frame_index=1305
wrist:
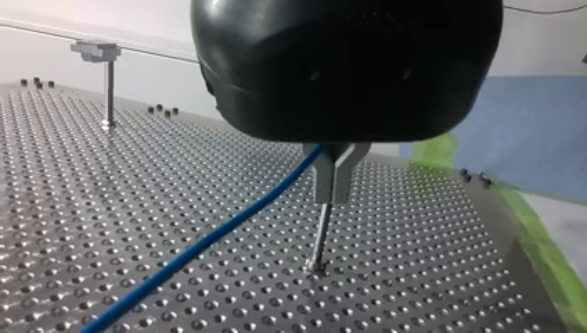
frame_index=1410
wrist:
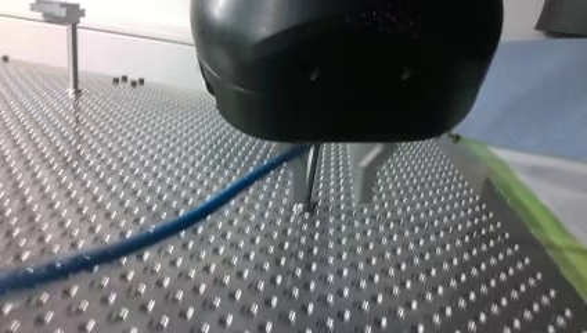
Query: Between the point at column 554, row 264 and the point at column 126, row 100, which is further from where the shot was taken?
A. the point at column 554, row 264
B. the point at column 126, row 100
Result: B.
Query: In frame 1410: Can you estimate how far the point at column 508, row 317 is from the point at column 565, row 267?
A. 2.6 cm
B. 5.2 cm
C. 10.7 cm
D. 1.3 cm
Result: C.
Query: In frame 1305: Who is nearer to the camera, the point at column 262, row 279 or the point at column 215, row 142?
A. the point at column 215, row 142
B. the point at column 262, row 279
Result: B.
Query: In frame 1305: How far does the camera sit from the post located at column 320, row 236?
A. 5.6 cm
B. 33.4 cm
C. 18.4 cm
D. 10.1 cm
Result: B.
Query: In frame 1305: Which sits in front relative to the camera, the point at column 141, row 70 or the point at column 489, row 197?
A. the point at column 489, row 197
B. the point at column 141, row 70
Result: A.
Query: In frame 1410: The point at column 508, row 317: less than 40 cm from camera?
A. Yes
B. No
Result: A.
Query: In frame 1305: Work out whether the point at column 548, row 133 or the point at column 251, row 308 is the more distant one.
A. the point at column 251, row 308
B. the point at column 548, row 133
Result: B.
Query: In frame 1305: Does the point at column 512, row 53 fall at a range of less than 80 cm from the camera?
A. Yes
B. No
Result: B.
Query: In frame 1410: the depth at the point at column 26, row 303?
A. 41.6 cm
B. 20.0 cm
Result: B.
